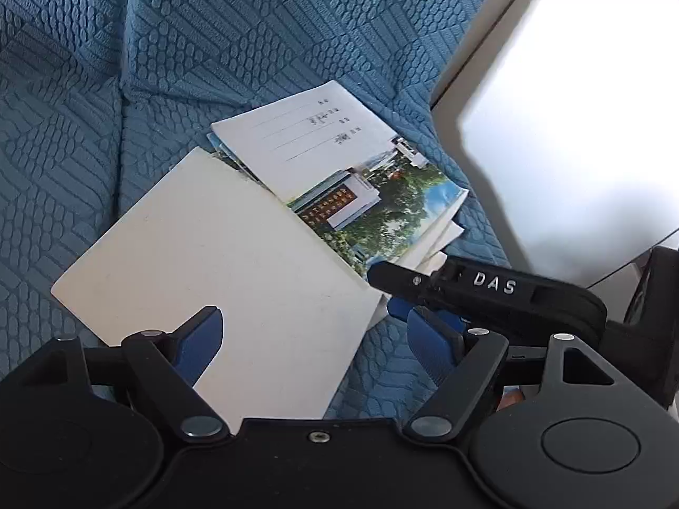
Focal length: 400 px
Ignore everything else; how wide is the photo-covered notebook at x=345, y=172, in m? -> About 0.192 m.
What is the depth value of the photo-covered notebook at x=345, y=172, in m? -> Approximately 0.364 m.
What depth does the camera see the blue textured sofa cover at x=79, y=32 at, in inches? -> I'd say 10.9 in.
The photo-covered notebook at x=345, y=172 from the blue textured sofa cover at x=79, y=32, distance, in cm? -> They're about 28.5 cm apart.
